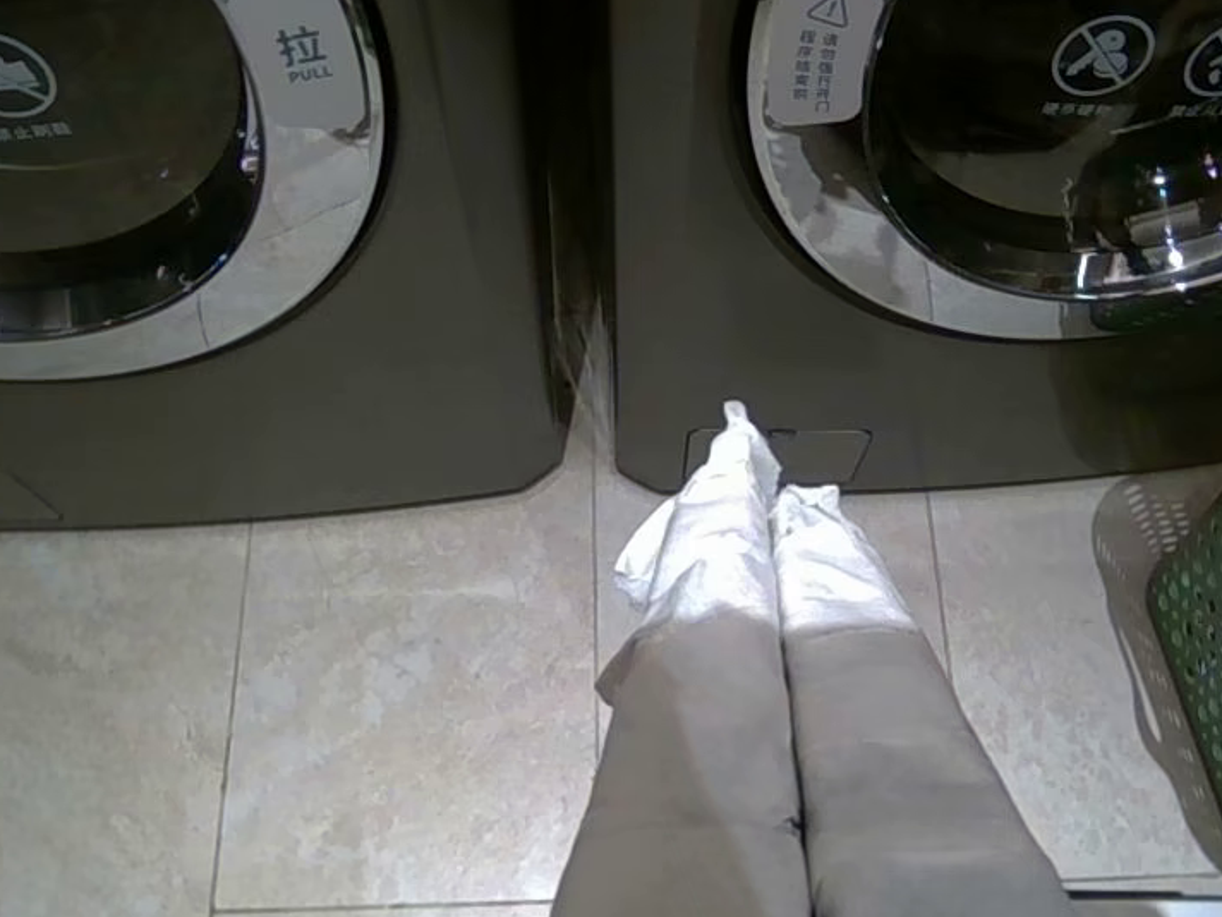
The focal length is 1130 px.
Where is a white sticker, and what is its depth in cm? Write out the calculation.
Location: (826, 7)
Edge pixels: (769, 39), (866, 59)
Size in pixels = √((866 - 769)² + (59 - 39)²) = 99 px
Real size ≈ 5.4 cm
Depth = focal length · real size / size in pixels = 1130 · 5.4 / 99 = 61.6 cm
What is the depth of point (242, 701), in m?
1.05
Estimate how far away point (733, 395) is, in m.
0.94
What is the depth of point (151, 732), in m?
1.04
